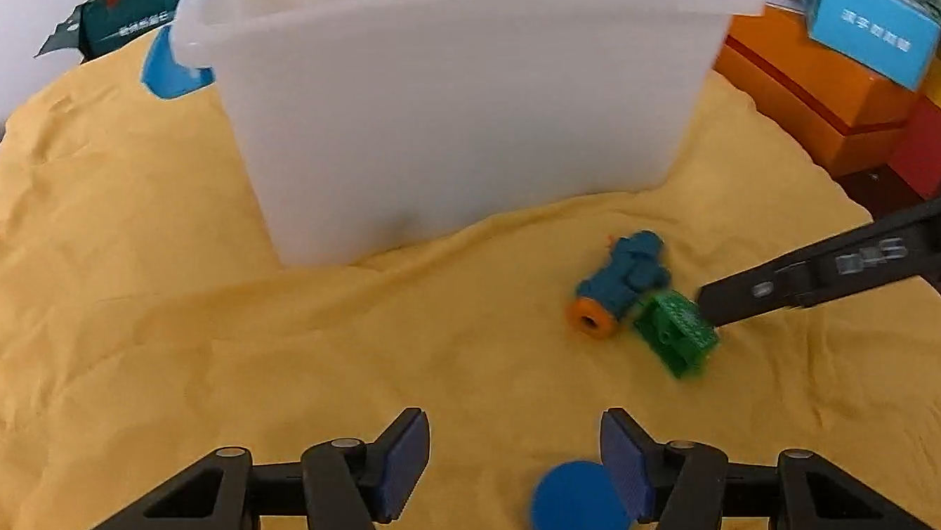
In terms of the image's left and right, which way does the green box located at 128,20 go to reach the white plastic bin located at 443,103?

right

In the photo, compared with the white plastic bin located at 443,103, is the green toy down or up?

down

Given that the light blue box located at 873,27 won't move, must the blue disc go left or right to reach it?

right

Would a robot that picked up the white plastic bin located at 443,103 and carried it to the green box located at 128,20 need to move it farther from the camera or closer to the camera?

farther

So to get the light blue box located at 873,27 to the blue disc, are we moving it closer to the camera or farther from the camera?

closer

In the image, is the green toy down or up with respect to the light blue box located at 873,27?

down

